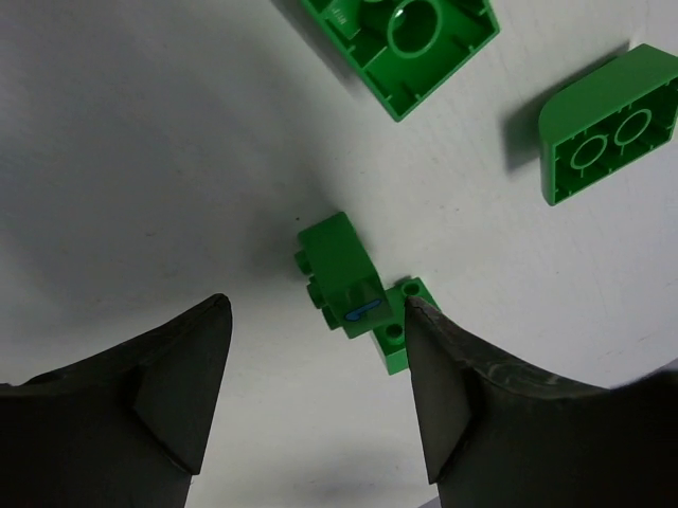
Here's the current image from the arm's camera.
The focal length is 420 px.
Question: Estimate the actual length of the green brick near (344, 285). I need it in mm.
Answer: Best guess, 43 mm.

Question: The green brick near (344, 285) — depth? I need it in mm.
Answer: Maybe 133 mm.

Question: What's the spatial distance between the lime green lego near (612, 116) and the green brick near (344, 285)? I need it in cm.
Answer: About 10.5 cm apart.

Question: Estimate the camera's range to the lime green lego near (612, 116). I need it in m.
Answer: About 0.136 m.

